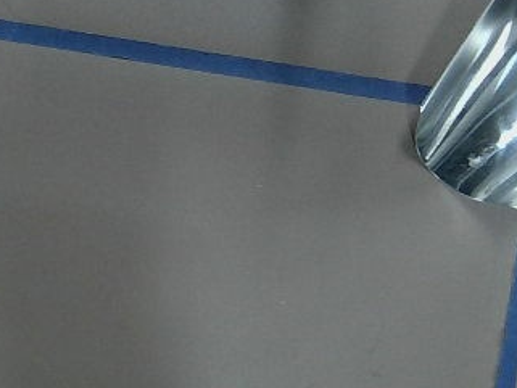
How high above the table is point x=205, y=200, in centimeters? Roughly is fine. 0
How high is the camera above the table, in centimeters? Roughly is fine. 37
